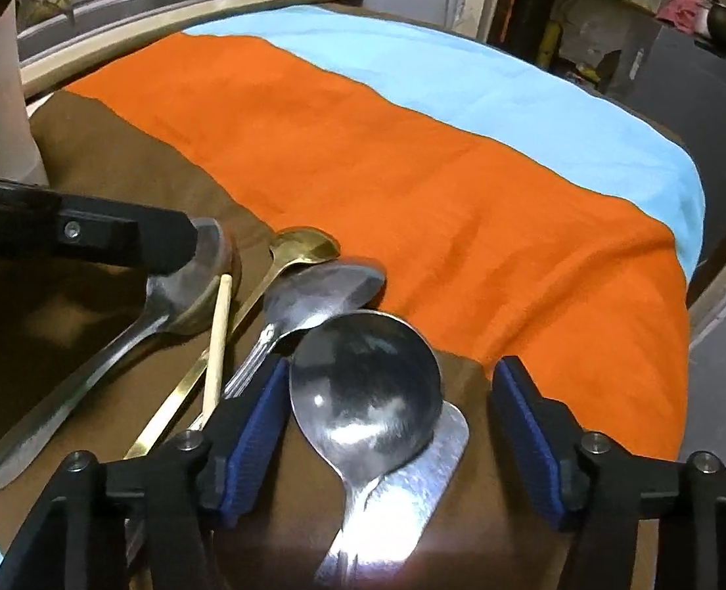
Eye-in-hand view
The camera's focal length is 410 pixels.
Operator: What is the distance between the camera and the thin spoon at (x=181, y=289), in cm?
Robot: Approximately 12 centimetres.
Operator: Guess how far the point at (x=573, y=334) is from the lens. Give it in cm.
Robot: Approximately 15 centimetres.
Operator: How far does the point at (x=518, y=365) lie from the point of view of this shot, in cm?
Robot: Approximately 11 centimetres.
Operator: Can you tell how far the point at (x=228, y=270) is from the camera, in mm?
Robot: Approximately 135 millimetres.
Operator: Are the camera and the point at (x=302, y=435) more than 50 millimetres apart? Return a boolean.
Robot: True
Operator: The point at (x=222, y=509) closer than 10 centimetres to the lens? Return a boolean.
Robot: True
